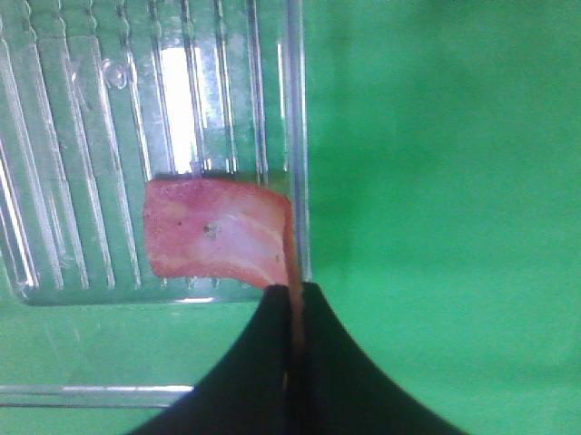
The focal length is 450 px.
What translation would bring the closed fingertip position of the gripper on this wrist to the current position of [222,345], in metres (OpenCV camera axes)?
(-0.030, 0.032, 0.079)

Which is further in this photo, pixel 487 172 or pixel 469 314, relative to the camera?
pixel 469 314

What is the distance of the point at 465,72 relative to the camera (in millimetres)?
156

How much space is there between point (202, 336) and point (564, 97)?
6.59 inches

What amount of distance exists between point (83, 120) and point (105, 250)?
0.052 meters

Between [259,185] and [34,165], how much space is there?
0.284 ft

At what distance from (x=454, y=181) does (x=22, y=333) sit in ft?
0.635

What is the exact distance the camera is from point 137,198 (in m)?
0.178

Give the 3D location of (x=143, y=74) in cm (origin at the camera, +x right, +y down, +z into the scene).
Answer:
(-5.2, -4.5, 16.2)

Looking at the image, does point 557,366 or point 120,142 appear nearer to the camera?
point 120,142

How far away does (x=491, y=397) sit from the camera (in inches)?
7.91

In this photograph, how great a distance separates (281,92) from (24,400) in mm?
188

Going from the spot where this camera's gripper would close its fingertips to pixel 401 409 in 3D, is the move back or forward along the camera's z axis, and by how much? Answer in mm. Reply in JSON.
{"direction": "back", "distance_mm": 54}

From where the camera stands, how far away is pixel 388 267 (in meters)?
0.182

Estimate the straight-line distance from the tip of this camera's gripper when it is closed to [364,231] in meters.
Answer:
0.067

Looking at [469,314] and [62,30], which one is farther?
[469,314]

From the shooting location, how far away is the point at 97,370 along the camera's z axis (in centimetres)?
20.8

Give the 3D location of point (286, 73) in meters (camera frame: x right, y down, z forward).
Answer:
(-0.002, -0.045, 0.159)

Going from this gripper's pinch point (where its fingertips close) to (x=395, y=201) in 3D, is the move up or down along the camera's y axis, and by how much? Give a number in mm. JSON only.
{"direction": "up", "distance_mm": 31}

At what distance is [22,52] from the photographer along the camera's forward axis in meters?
0.161

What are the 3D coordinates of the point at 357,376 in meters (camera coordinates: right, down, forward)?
(0.011, 0.029, 0.076)

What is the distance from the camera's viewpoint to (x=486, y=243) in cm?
17.6

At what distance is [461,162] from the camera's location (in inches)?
6.55

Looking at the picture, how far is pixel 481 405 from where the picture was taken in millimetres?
203

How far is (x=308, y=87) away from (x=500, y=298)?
11.4 cm
